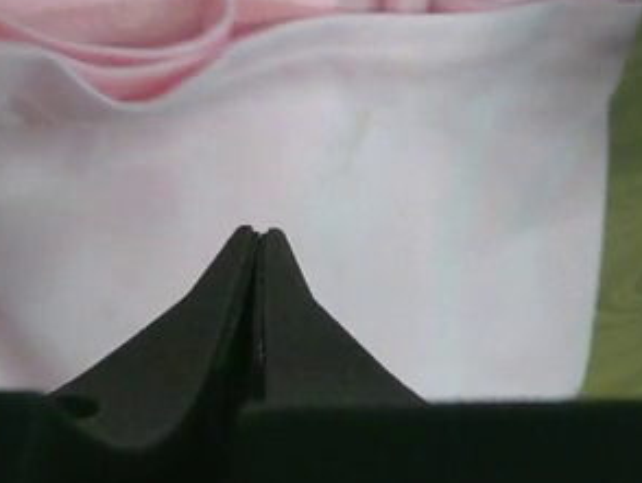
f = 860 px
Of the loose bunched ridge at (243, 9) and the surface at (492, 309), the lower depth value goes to the loose bunched ridge at (243, 9).
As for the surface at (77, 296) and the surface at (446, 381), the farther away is the surface at (446, 381).
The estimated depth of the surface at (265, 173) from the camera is twenty-four centimetres.
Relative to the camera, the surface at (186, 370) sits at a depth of nine centimetres.
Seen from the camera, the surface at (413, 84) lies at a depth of twenty-six centimetres.
